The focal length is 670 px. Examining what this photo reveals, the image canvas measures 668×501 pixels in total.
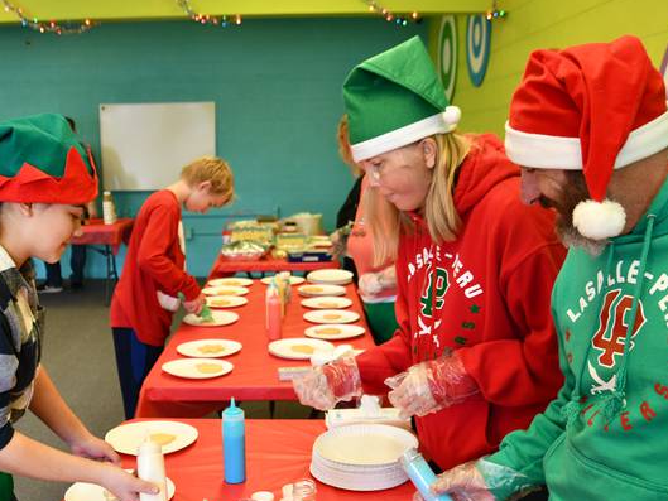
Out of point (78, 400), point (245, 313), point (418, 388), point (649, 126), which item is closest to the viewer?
point (649, 126)

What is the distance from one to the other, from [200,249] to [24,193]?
21.8 ft

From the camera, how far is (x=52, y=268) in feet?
24.6

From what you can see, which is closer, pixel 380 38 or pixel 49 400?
pixel 49 400

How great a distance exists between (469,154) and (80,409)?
345cm

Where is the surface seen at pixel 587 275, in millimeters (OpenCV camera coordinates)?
(451, 46, 1216)

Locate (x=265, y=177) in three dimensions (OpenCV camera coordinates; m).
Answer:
(-0.81, -0.86, 7.88)

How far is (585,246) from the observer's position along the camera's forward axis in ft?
3.69

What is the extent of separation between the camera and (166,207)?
3.21m

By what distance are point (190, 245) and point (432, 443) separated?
6592 millimetres

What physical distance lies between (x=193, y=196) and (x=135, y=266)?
1.56 ft

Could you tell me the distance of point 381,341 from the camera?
3.60 metres

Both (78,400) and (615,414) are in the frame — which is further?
(78,400)

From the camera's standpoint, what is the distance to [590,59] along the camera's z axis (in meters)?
1.03

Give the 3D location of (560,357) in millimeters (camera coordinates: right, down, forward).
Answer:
(444, 212, 1338)

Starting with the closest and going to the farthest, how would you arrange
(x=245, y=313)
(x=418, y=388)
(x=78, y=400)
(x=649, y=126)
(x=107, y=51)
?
(x=649, y=126) → (x=418, y=388) → (x=245, y=313) → (x=78, y=400) → (x=107, y=51)

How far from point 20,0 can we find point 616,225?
5544 millimetres

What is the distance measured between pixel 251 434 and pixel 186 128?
20.6 ft

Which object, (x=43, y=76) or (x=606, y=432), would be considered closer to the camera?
(x=606, y=432)

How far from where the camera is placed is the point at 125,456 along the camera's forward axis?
1.76 metres

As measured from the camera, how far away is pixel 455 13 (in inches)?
207

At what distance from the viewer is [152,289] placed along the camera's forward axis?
3.26 meters

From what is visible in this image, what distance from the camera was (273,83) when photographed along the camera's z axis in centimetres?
776
